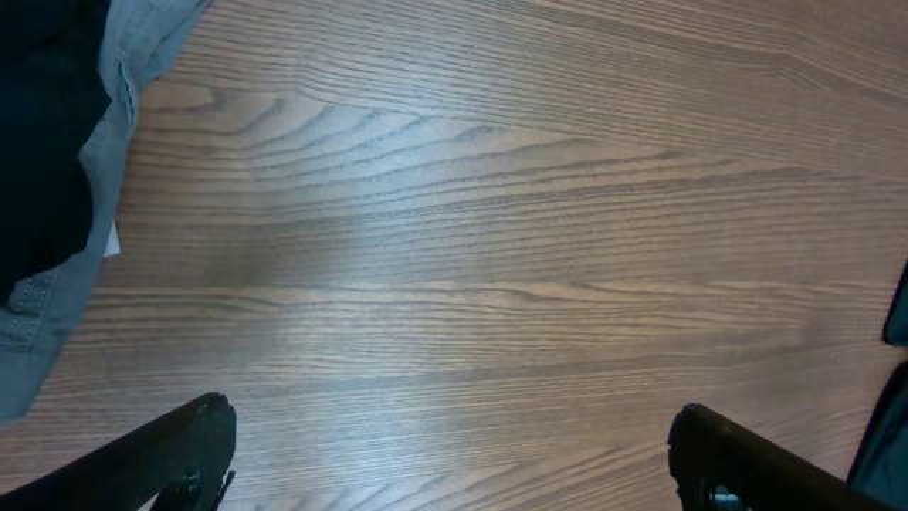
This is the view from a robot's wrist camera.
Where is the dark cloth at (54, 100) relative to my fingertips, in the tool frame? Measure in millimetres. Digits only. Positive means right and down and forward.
-153, -49, 112
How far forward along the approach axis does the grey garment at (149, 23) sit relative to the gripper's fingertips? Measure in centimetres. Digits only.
16.9
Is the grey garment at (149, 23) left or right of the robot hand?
left
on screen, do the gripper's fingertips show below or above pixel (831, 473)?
above
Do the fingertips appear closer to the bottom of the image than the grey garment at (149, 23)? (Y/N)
Y
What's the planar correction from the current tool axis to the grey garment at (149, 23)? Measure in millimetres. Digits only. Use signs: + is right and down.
-143, -76
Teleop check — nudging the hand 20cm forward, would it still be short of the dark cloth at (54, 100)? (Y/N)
N
